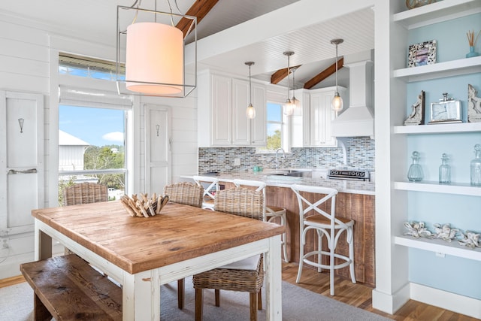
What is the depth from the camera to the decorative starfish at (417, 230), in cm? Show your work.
Edges: (404, 233), (433, 234)
Real span across the line of sight ≈ 23.2 cm
Span in pixels = √((433 - 404)² + (234 - 233)²) = 29 px
Focal length ≈ 320 px
Depth = focal length · real span / span in pixels = 320 · 23.2 / 29 = 256.0 cm
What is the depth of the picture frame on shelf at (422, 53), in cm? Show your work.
Edges: (407, 53), (436, 53)
Real span across the line of sight ≈ 23.1 cm
Span in pixels = 436 - 407 = 29 px
Depth = focal length · real span / span in pixels = 320 · 23.1 / 29 = 254.9 cm
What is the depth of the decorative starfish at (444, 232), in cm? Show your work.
Edges: (434, 231), (458, 231)
Real span across the line of sight ≈ 18.2 cm
Span in pixels = 458 - 434 = 24 px
Depth = focal length · real span / span in pixels = 320 · 18.2 / 24 = 242.7 cm
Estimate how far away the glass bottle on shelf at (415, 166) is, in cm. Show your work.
Edges: (415, 150), (415, 181)
Real span across the line of sight ≈ 25.1 cm
Span in pixels = 181 - 150 = 31 px
Depth = focal length · real span / span in pixels = 320 · 25.1 / 31 = 259.1 cm
